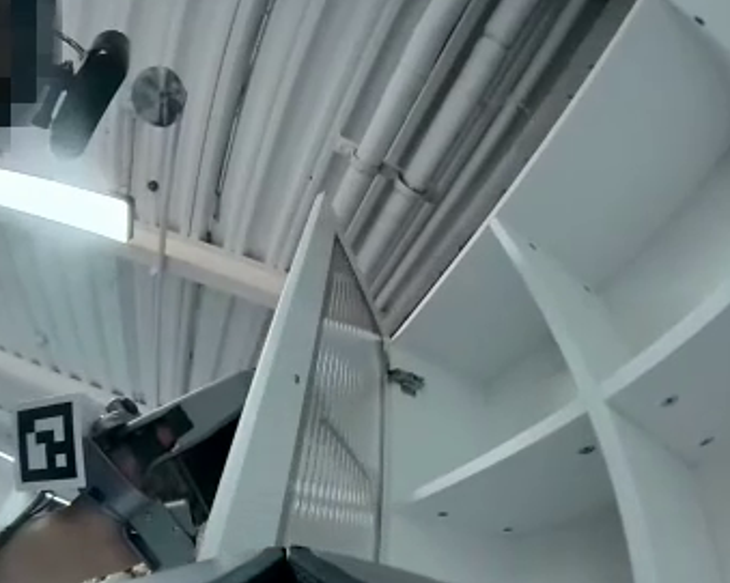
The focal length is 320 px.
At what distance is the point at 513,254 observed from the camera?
393mm

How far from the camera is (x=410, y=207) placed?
1092 millimetres

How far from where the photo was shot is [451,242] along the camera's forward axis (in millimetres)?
1238

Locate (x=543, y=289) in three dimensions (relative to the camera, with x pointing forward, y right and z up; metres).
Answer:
(0.329, 0.181, 0.008)

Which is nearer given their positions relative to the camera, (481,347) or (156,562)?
(156,562)

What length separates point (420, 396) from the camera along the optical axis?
1.759ft

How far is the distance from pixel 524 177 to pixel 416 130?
3.199 ft

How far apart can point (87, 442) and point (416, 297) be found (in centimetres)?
129.1

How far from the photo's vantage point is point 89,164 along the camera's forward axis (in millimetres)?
1270

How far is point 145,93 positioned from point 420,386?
3.672 feet

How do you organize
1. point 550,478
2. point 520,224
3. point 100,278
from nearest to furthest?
point 550,478, point 520,224, point 100,278

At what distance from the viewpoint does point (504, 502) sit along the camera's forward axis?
32.4 cm

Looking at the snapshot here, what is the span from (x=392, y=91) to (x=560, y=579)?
1118 millimetres

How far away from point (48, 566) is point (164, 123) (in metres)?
1.149

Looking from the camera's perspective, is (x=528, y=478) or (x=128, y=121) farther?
(x=128, y=121)

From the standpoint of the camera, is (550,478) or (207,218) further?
(207,218)

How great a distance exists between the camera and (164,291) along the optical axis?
1.733 m

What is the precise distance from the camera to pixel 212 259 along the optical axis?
1491 mm

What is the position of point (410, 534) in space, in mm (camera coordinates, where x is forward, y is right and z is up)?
(335, 70, -293)

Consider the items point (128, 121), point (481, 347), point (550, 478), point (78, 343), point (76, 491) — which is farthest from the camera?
point (78, 343)

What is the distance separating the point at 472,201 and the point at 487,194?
2.17 inches

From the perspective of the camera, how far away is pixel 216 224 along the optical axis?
60.78 inches

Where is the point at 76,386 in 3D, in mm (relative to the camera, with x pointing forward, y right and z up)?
(2210, -2680, -746)
